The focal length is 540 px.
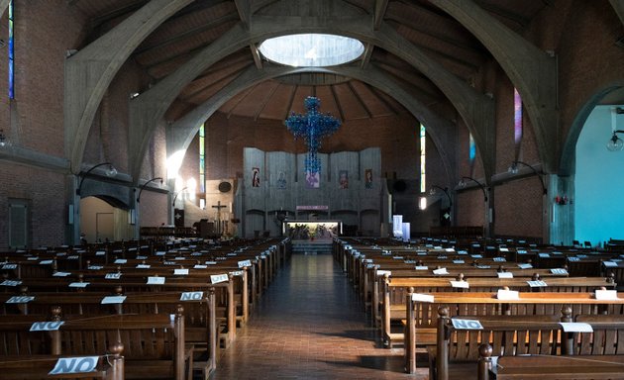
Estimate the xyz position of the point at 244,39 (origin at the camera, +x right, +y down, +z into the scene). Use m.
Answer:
(-2.83, -6.30, 22.44)

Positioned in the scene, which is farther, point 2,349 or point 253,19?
point 253,19

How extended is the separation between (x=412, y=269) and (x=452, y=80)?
55.2 ft

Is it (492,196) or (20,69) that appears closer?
(20,69)

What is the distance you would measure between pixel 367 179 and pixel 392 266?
957 inches

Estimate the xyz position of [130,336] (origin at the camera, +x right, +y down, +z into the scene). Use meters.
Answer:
(-1.24, 1.00, 3.67)

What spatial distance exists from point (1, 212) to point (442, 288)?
466 inches

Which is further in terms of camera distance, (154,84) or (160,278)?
(154,84)

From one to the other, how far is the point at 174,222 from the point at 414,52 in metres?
15.3

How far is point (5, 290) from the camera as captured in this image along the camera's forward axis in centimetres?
540

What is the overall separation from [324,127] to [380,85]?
4.68 meters

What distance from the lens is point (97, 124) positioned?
19.8 metres

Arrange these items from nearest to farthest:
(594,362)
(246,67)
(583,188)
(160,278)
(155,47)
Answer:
(594,362)
(160,278)
(583,188)
(155,47)
(246,67)

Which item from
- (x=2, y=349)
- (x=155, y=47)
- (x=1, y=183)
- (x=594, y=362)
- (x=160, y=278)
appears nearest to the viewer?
(x=594, y=362)

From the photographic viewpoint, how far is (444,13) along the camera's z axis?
20016 mm

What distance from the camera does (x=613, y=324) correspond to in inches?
128

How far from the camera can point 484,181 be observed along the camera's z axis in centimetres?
2314

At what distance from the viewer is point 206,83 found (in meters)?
27.5

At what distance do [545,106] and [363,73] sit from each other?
12.5m

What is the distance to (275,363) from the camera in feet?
17.7

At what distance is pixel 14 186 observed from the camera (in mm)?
13914

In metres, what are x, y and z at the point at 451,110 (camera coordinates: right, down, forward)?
(7.33, -4.20, 28.33)

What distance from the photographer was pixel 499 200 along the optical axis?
70.6 feet
